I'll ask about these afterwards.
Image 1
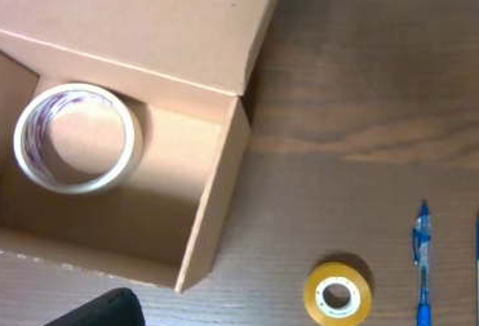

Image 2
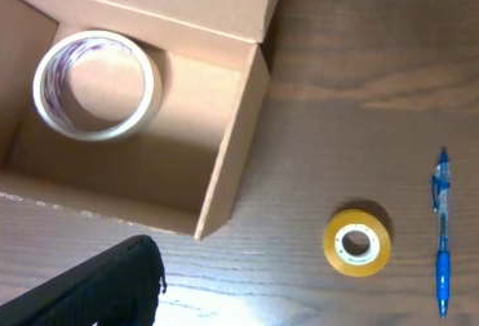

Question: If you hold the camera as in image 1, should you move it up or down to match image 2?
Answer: Down.

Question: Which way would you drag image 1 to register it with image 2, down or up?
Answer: Up.

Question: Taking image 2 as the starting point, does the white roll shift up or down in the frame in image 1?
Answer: Down.

